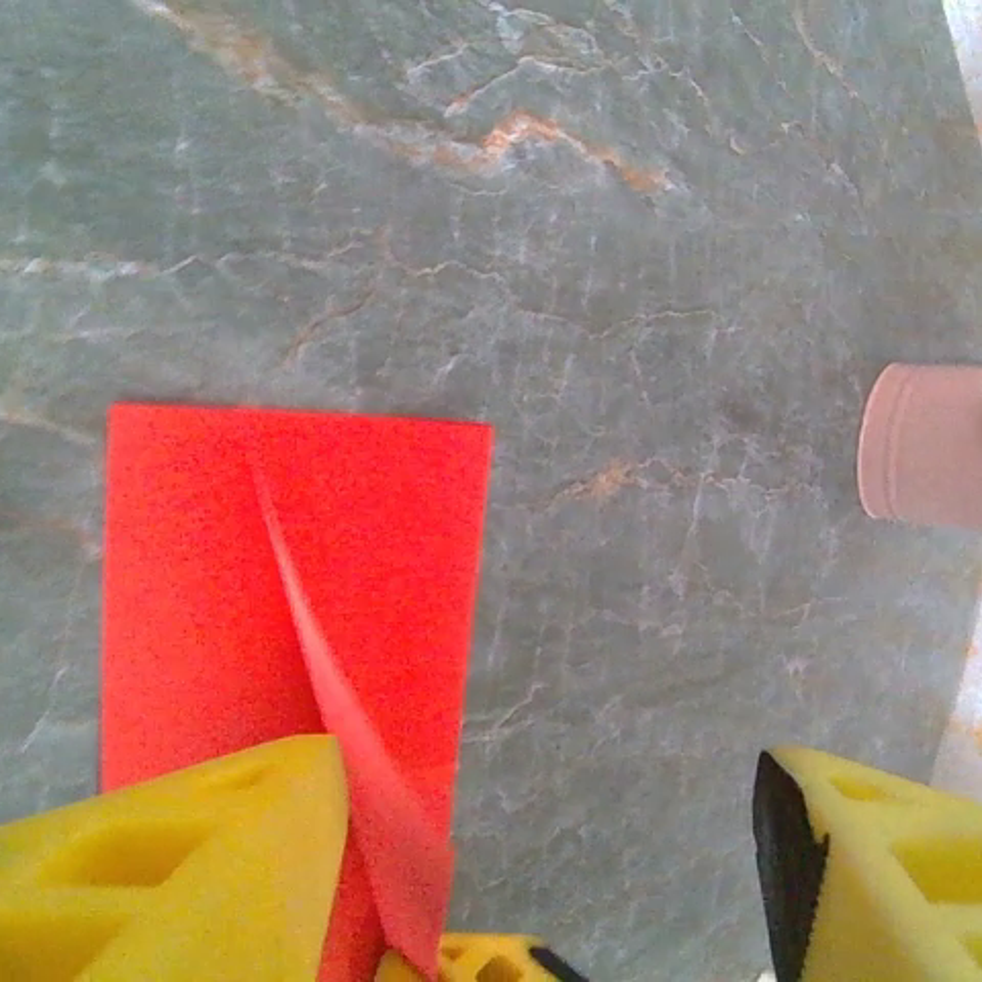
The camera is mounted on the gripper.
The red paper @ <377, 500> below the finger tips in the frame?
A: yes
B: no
B
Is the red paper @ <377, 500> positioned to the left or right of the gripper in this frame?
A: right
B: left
B
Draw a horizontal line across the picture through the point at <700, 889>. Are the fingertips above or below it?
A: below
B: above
B
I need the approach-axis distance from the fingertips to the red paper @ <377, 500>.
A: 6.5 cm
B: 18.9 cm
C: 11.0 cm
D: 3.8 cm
C
